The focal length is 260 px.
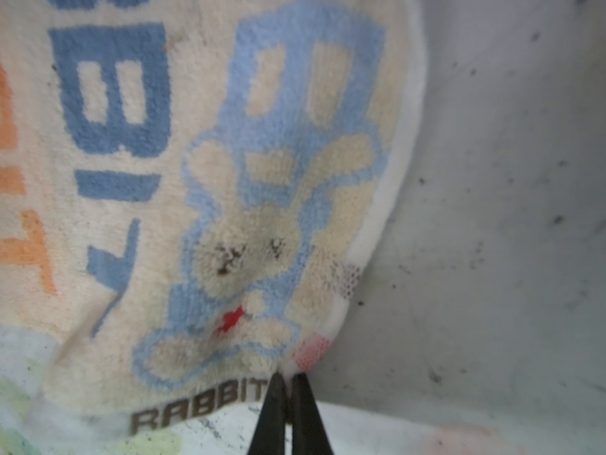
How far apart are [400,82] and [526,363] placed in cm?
8.4

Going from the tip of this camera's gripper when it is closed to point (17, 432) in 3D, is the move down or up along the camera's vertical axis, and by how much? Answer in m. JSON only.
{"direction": "down", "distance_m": 0.060}

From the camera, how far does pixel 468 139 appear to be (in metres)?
0.068

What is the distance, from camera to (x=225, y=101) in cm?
6.9

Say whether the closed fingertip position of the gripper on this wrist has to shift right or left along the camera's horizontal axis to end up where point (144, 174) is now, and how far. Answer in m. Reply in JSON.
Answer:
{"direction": "left", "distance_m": 0.044}

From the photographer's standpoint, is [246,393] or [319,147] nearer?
[319,147]

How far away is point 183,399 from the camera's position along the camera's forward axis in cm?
9.2

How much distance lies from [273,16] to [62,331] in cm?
13.7

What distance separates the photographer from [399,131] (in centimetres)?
7.0

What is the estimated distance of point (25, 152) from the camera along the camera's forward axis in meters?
0.083

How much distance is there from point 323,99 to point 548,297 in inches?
3.10

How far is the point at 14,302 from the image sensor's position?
0.333 ft

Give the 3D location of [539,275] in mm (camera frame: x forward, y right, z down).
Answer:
(72, 64, 12)

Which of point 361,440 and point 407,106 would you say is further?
point 361,440

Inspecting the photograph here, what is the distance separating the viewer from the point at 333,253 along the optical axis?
0.256ft

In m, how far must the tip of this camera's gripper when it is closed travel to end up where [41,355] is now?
0.125

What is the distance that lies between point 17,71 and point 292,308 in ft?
0.367

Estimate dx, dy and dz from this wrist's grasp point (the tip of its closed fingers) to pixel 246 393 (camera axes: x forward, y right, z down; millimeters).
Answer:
(4, -16, 5)

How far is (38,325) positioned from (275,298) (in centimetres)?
11.3

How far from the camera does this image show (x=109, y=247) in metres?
0.085

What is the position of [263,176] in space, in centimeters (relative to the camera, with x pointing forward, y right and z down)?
(7.0, -1.1, -1.3)

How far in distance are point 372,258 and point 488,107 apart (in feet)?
0.148

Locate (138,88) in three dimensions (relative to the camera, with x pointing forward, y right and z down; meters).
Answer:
(0.073, -0.048, -0.037)

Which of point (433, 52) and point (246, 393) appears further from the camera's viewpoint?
point (246, 393)

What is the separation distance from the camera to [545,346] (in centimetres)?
7.6
